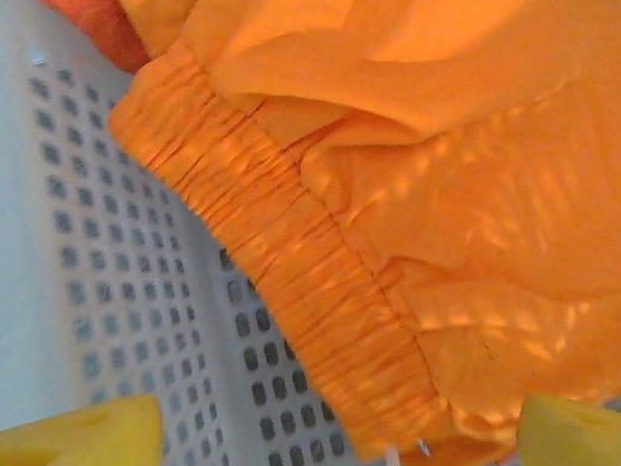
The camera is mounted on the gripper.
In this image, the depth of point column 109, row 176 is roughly 6.6 inches.
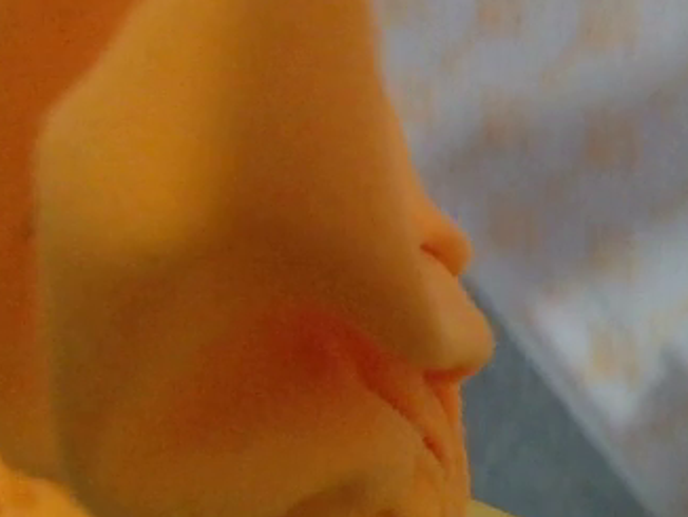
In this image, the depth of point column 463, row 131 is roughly 28.3 inches.
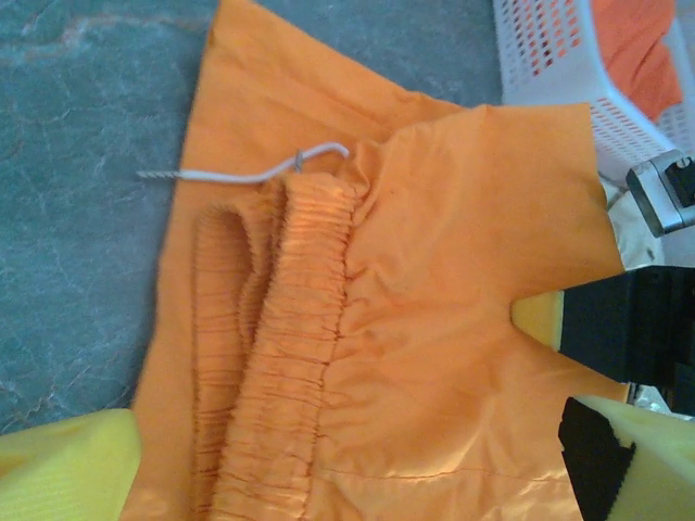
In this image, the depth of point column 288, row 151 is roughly 9.4 inches.
